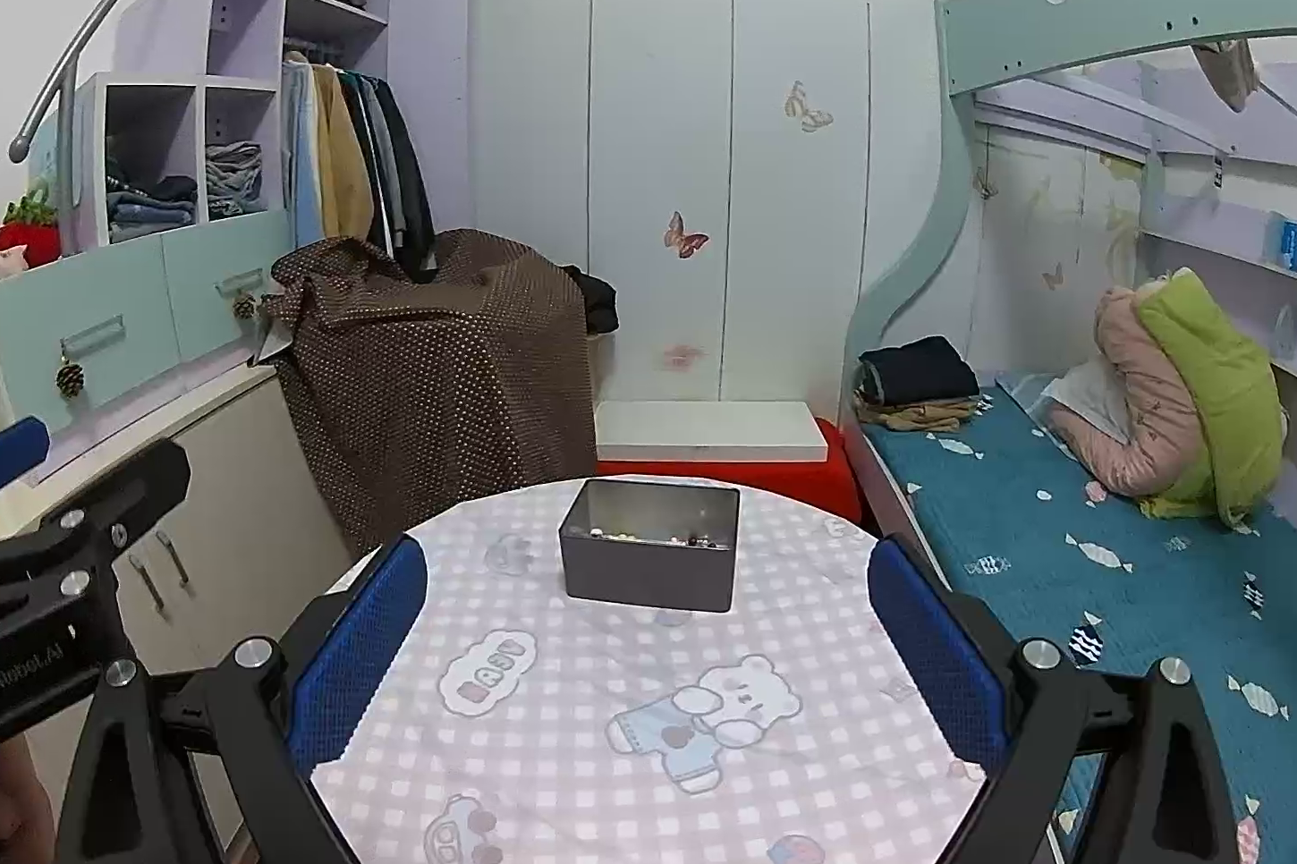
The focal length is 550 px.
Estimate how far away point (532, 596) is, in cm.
45.1
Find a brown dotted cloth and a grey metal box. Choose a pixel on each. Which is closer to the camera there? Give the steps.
Brown dotted cloth: at (445, 393), depth ≈ 87.4 cm
Grey metal box: at (658, 546), depth ≈ 41.7 cm
Depths: 41.7 < 87.4
Closer to the camera: grey metal box
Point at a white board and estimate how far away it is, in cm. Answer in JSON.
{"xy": [803, 33], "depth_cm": 127.3}
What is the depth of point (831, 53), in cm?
128.6
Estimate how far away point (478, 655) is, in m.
0.38
